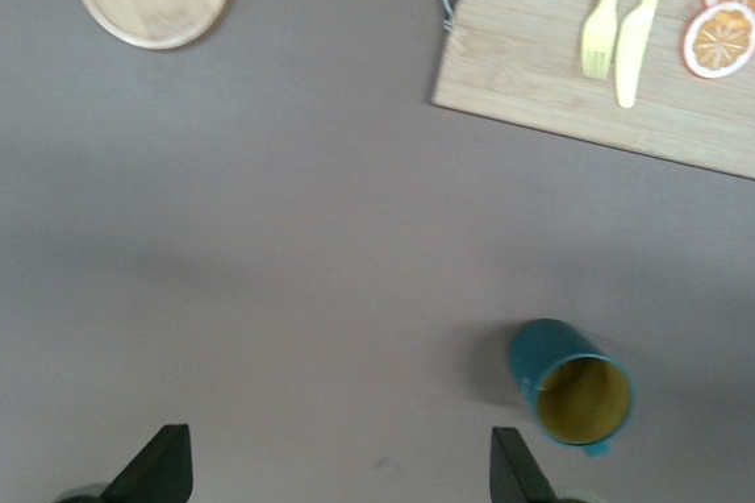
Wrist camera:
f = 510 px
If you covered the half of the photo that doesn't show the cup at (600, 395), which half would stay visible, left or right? Right.
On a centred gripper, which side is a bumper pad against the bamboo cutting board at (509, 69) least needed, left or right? Left.
